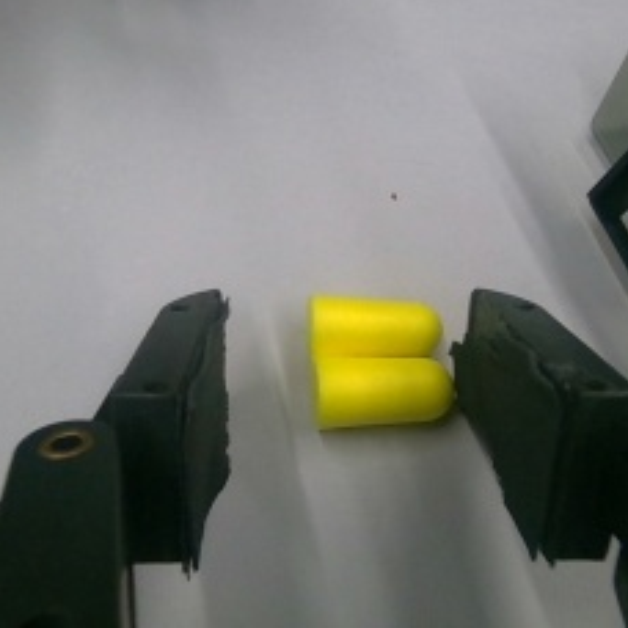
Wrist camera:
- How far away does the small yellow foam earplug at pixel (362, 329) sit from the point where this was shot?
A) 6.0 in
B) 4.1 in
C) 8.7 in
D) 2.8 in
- B
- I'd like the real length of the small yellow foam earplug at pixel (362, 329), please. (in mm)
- 23 mm.
